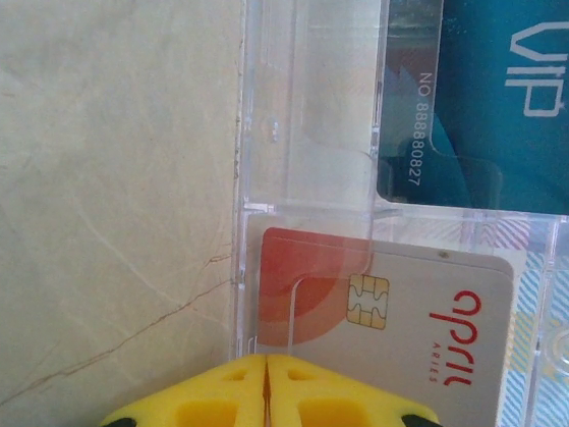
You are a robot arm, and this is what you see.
* **real distance the metallic chip at (366,302) to pixel (384,319):** 0.5 cm
* **depth reading for the metallic chip at (366,302):** 8.6 cm
* **camera depth of pixel (360,268):** 8.7 cm
* **est. distance pixel (300,141) to pixel (297,167):** 0.7 cm
* **further back: pixel (297,167) or pixel (315,391):** pixel (297,167)
* **pixel (84,304) depth value:** 6.1 cm
